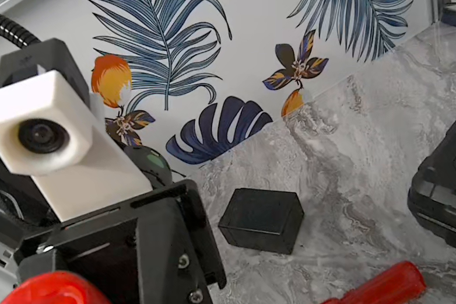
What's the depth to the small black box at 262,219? 54.7 cm
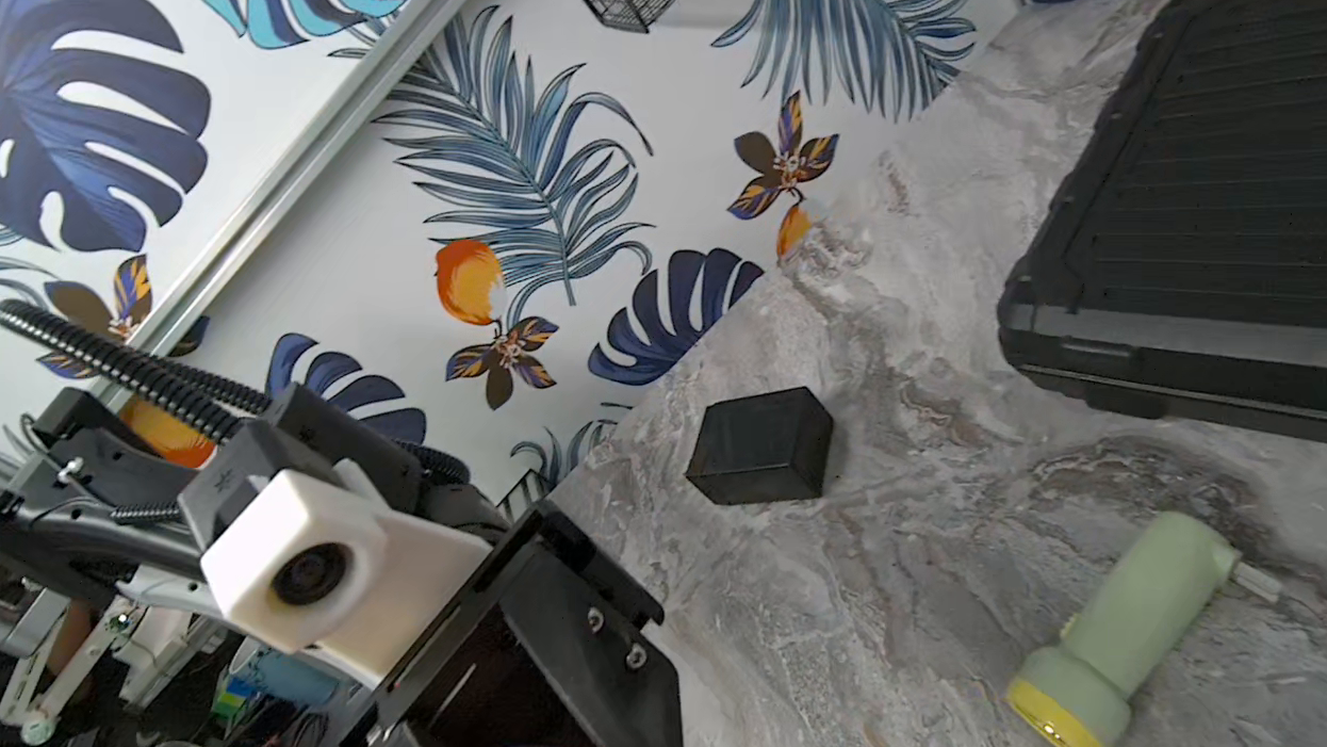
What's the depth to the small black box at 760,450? 56.0 cm
